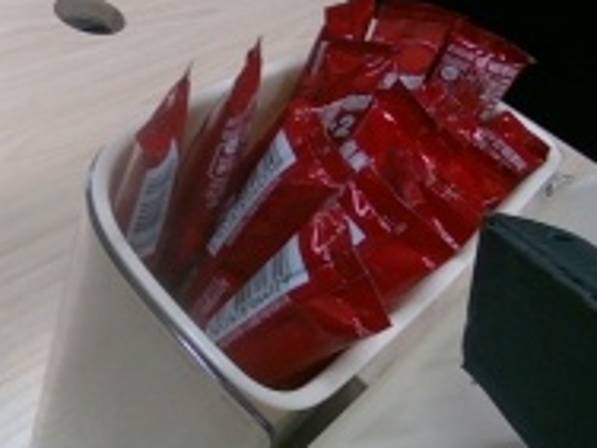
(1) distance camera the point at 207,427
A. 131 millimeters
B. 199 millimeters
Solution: A
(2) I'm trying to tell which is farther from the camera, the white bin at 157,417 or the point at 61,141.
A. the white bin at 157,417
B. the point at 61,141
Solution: B
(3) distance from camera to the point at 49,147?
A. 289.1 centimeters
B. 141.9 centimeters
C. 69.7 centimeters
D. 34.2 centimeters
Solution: D
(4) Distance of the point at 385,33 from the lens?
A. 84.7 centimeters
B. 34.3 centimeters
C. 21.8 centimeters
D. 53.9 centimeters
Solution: C
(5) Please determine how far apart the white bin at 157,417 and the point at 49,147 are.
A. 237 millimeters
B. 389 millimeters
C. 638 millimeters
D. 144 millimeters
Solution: A
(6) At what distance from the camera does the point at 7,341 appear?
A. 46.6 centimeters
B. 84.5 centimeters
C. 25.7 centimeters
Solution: C
